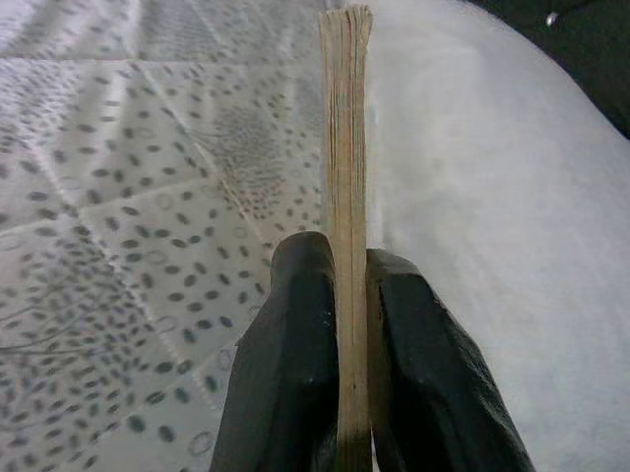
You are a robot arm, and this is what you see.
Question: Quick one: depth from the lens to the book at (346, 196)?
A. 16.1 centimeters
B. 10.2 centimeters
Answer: B

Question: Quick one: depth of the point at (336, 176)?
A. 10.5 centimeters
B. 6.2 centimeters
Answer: A

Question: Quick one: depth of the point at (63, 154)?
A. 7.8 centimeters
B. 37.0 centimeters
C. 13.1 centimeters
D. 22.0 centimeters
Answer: D

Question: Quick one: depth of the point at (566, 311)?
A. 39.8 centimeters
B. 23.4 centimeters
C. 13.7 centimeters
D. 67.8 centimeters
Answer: B

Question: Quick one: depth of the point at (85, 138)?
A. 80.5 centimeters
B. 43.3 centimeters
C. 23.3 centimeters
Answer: C

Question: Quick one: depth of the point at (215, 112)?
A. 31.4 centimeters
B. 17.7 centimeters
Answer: A

